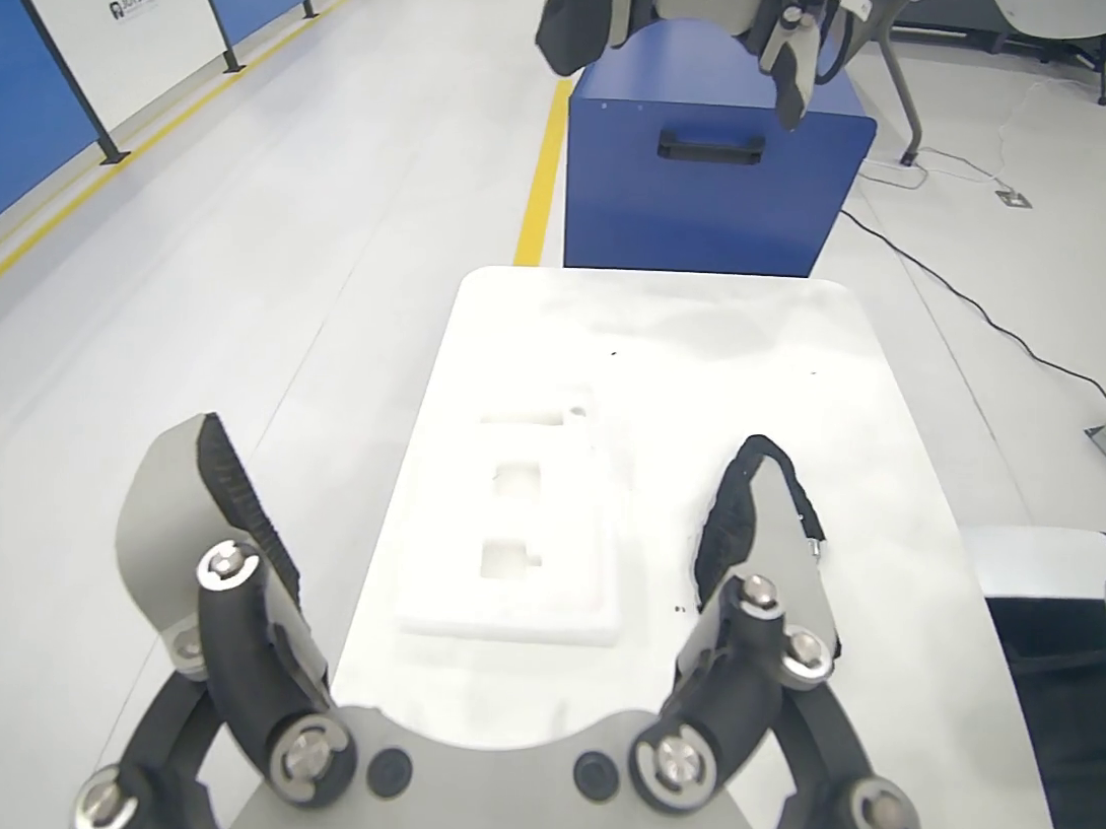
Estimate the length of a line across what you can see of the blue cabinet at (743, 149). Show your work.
Real span: about 40.9 cm
Edges: (567, 141), (866, 155)
Apparent span = sqrt((866 - 567)^2 + (155 - 141)^2) = 299 px
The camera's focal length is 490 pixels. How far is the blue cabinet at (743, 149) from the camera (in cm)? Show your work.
Depth = focal length * real span / apparent span = 490 * 40.9 / 299 = 67.0 cm
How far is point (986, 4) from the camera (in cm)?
280.4
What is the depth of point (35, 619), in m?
1.110
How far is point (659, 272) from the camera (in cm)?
76.5
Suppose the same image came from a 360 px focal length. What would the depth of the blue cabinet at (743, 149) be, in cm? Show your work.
Depth = focal length * real span / apparent span = 360 * 40.9 / 299 = 49.2 cm
